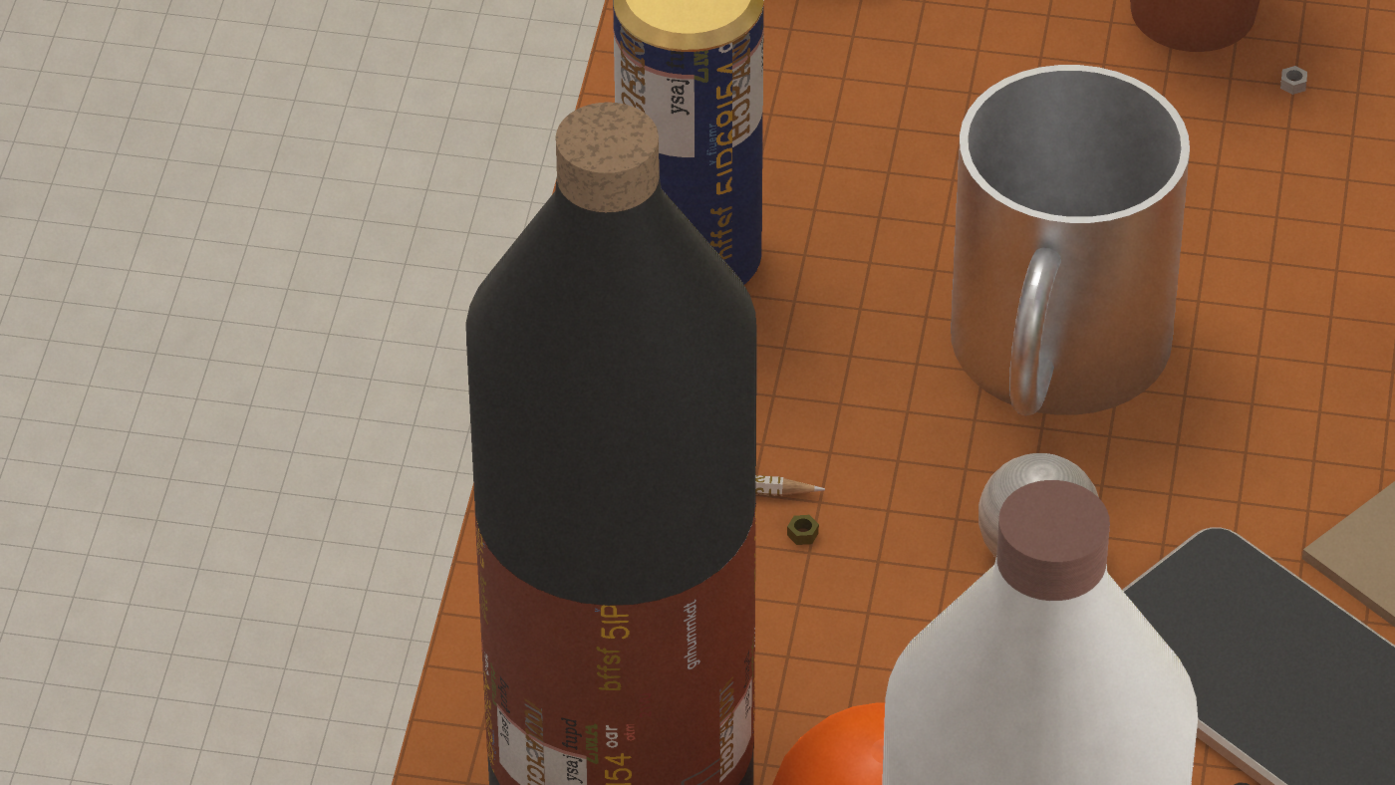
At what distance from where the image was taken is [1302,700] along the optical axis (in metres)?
1.740

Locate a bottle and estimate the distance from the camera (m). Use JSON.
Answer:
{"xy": [615, 481], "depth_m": 1.535}

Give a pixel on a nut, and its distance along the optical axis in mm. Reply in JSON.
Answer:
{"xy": [1296, 84], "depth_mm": 1957}

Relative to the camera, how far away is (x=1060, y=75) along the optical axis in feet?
6.002

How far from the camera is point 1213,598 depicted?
5.815ft

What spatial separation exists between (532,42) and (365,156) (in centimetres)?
13.5

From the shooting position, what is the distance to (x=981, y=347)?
1839 mm

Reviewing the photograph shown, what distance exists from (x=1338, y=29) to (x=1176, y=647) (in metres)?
0.333

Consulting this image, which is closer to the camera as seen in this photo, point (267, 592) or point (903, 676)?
point (903, 676)

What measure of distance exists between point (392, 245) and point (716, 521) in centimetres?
134.4

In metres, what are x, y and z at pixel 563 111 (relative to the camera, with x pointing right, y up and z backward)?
(-0.078, 0.163, -2.971)

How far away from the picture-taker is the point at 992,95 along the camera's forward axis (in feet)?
5.971

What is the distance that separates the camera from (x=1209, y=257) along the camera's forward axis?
74.78 inches

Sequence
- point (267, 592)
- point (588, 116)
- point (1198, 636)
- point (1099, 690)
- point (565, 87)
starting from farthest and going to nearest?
point (565, 87)
point (267, 592)
point (1198, 636)
point (588, 116)
point (1099, 690)

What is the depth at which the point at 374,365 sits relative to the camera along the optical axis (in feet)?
9.285

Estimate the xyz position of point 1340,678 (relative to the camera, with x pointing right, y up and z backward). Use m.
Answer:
(0.219, -0.097, -1.747)

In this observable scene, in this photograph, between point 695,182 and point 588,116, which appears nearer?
point 588,116

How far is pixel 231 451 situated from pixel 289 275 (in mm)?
137

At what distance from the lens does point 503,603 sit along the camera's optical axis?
1600mm
